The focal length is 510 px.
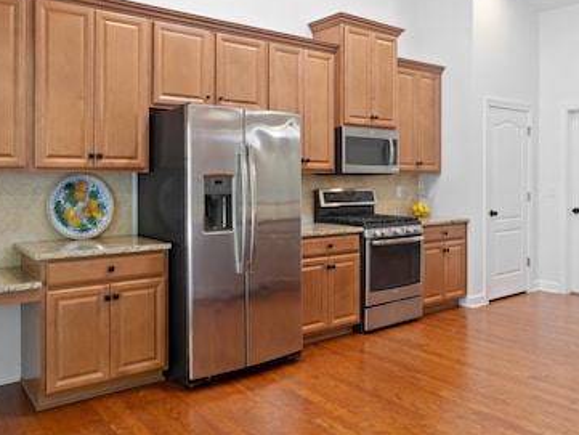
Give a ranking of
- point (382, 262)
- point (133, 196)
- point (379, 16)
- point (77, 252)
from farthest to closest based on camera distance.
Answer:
1. point (379, 16)
2. point (382, 262)
3. point (133, 196)
4. point (77, 252)

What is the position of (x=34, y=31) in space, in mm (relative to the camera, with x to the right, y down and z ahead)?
(-1483, -1082, 2844)

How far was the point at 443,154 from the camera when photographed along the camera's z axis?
5559 millimetres

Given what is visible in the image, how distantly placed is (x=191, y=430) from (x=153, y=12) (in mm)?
2568

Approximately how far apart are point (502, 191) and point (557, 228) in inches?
37.0

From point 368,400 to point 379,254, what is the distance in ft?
5.11

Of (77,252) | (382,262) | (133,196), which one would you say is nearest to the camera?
(77,252)

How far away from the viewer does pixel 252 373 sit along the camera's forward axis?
3490 mm

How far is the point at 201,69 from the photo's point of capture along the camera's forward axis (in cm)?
357

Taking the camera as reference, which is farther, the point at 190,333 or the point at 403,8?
the point at 403,8

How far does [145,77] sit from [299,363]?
2.23 m

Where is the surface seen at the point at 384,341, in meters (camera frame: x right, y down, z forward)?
(0.75, 0.98, 4.22)

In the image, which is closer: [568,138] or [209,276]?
[209,276]

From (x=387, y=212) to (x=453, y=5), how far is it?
2.26 m

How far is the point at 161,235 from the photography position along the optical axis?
10.9 feet

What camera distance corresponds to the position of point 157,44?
3330 millimetres

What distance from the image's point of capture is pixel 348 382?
11.0ft

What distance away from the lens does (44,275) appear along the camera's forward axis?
8.97 ft

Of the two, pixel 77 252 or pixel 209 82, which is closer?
pixel 77 252

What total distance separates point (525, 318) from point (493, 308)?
1.26ft

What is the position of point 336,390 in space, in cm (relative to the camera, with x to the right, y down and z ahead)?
(28, 105, 322)

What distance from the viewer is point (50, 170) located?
301 cm

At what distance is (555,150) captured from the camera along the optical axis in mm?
6001
